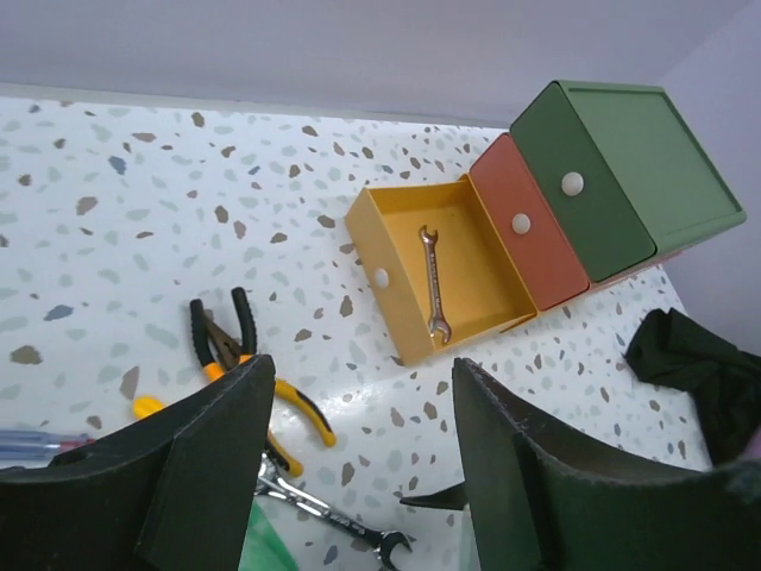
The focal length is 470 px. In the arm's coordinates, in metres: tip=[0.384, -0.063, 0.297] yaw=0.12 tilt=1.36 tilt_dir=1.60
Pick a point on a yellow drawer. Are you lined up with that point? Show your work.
Yellow drawer: pixel (484, 296)
Going straight down, the gripper lands at: (231, 471)
Gap right in the picture ≈ 0.270 m
Gap up in the picture ≈ 0.218 m
Picture right, in the arm's axes = (cos(yaw), sin(yaw)) = (cos(0.12), sin(0.12)) = (0.993, 0.120)
Picture up, in the arm's axes = (-sin(yaw), cos(yaw)) = (-0.120, 0.993)
Move = gap right × picture right + gap up × picture up = 0.270 × (0.993, 0.120) + 0.218 × (-0.120, 0.993) = (0.242, 0.249) m
Target = tip + move = (0.384, -0.063) + (0.242, 0.249) = (0.626, 0.186) m
Distance to move = √(0.242² + 0.249²) = 0.347 m
Lined up (within 0.02 m)? 0.347 ≥ 0.02, so no
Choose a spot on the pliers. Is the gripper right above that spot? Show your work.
Pliers: pixel (233, 353)
Going straight down, the gripper lands at: (231, 471)
Gap right in the picture ≈ -0.015 m
Gap up in the picture ≈ 0.095 m
Picture right, in the arm's axes = (cos(yaw), sin(yaw)) = (cos(0.12), sin(0.12)) = (0.993, 0.120)
Picture up, in the arm's axes = (-sin(yaw), cos(yaw)) = (-0.120, 0.993)
Move = gap right × picture right + gap up × picture up = -0.015 × (0.993, 0.120) + 0.095 × (-0.120, 0.993) = (-0.026, 0.093) m
Target = tip + move = (0.384, -0.063) + (-0.026, 0.093) = (0.358, 0.030) m
Distance to move = √((-0.026)² + 0.093²) = 0.097 m
Lined up (within 0.02 m)? 0.097 ≥ 0.02, so no
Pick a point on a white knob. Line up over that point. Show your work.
White knob: pixel (572, 183)
Going straight down, the gripper lands at: (231, 471)
Gap right in the picture ≈ 0.243 m
Gap up in the picture ≈ 0.243 m
Picture right, in the arm's axes = (cos(yaw), sin(yaw)) = (cos(0.12), sin(0.12)) = (0.993, 0.120)
Picture up, in the arm's axes = (-sin(yaw), cos(yaw)) = (-0.120, 0.993)
Move = gap right × picture right + gap up × picture up = 0.243 × (0.993, 0.120) + 0.243 × (-0.120, 0.993) = (0.212, 0.270) m
Target = tip + move = (0.384, -0.063) + (0.212, 0.270) = (0.596, 0.207) m
Distance to move = √(0.212² + 0.270²) = 0.343 m
Lined up before the move (within 0.02 m)? 0.343 ≥ 0.02, so no
